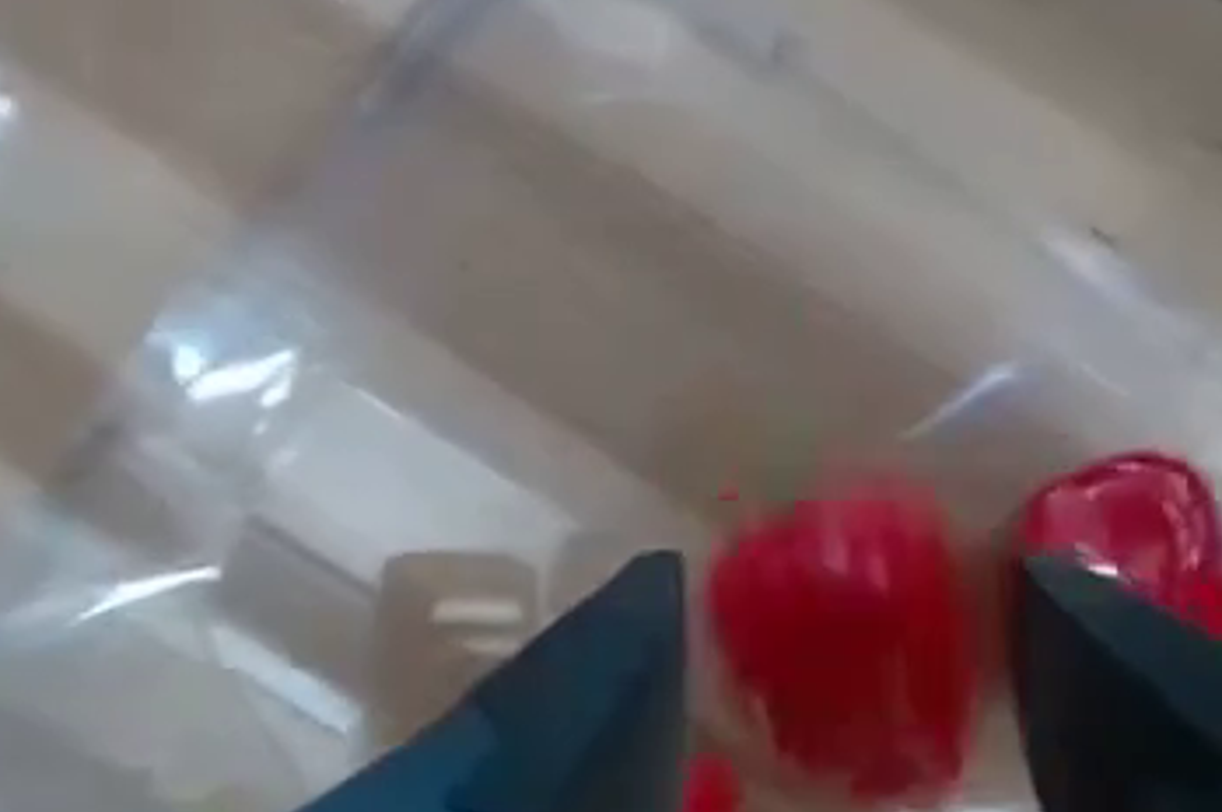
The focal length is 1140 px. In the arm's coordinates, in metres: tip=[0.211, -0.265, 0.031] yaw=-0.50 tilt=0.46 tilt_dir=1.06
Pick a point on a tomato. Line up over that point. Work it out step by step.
Tomato: pixel (845, 628)
Spot straight below the gripper: (844, 585)
Gap right in the picture ≈ 0.001 m
Gap up in the picture ≈ -0.005 m
Picture right, in the arm's axes = (cos(yaw), sin(yaw)) = (cos(-0.50), sin(-0.50)) = (0.878, -0.479)
Picture up, in the arm's axes = (-sin(yaw), cos(yaw)) = (0.479, 0.878)
Move = gap right × picture right + gap up × picture up = 0.001 × (0.878, -0.479) + (-0.005) × (0.479, 0.878) = (-0.002, -0.005) m
Target = tip + move = (0.211, -0.265) + (-0.002, -0.005) = (0.209, -0.270) m
Distance to move = √((-0.002)² + (-0.005)²) = 0.005 m
Lined up before the move (within 0.02 m)? 0.005 < 0.02, so yes
